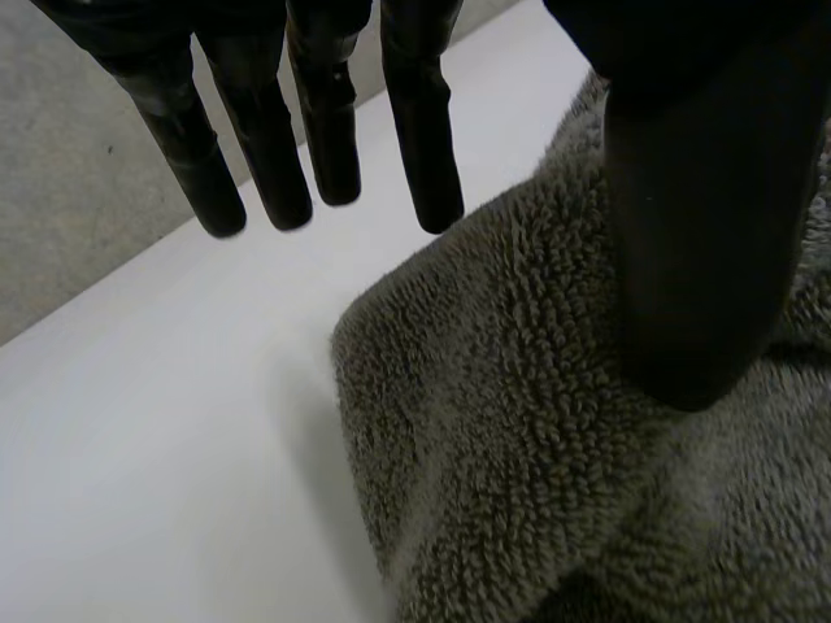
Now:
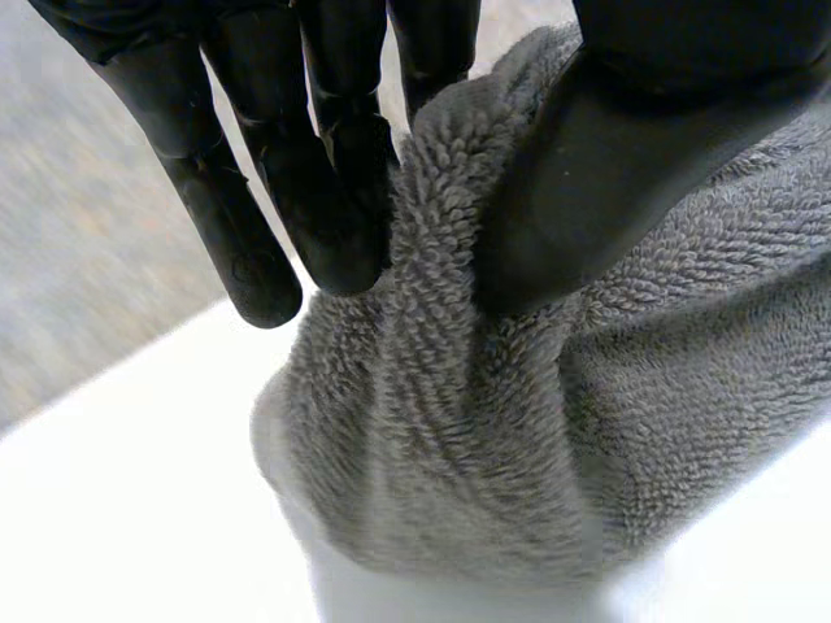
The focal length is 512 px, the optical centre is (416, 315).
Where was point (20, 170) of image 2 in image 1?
out of view
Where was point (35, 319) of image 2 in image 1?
out of view
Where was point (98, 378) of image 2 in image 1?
[14, 341]
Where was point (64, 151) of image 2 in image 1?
out of view
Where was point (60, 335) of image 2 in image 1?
out of view
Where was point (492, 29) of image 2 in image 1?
out of view
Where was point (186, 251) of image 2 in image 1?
[98, 195]
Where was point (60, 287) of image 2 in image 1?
out of view
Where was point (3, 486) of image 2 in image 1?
out of view
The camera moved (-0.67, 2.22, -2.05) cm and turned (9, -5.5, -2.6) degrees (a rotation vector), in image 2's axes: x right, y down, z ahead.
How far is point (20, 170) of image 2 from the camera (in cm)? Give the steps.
In image 1: out of view, so can't triangulate
Depth by eye ~ 50.3 cm
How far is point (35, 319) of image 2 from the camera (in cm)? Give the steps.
In image 1: out of view, so can't triangulate
Depth by eye ~ 53.8 cm
